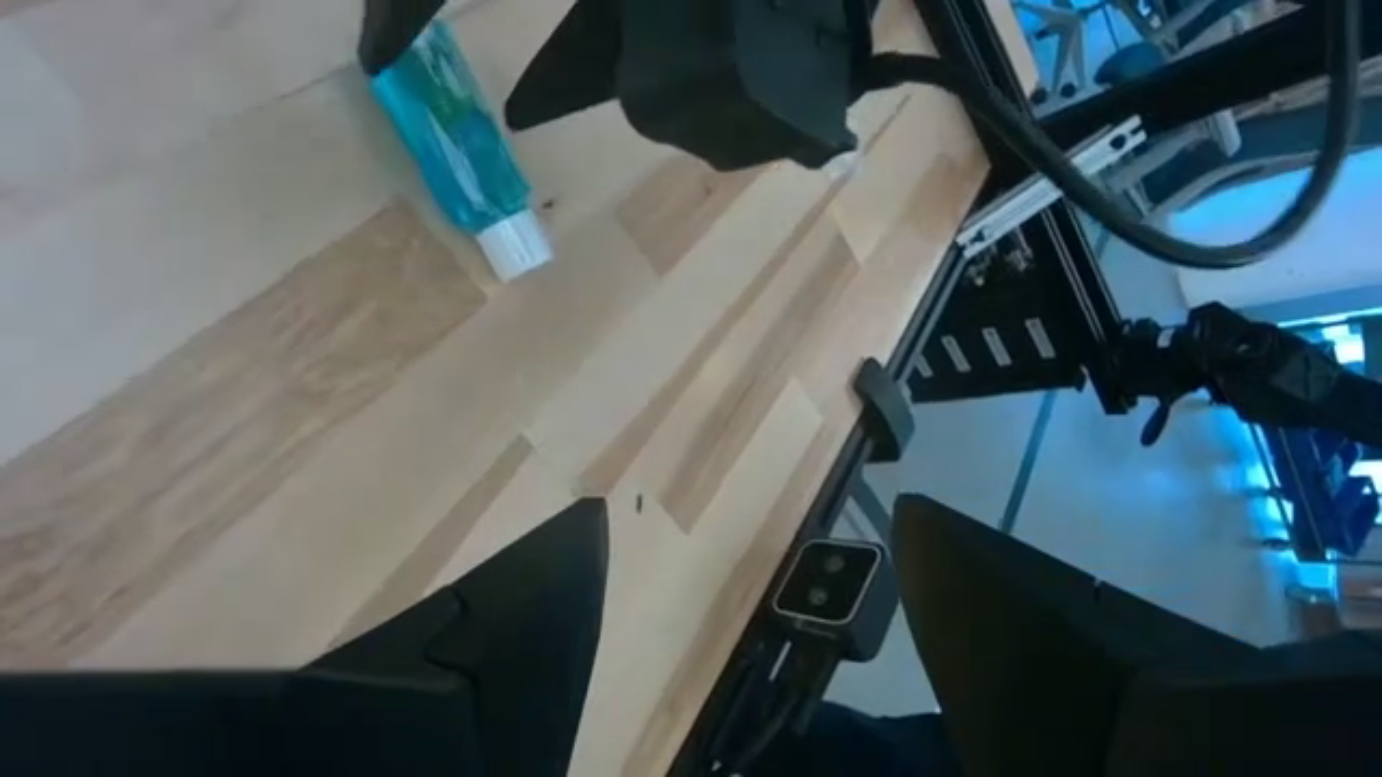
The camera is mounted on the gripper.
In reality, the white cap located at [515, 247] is 2 cm wide.
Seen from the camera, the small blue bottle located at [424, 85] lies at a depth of 23 cm.
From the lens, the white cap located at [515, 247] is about 25 cm away.
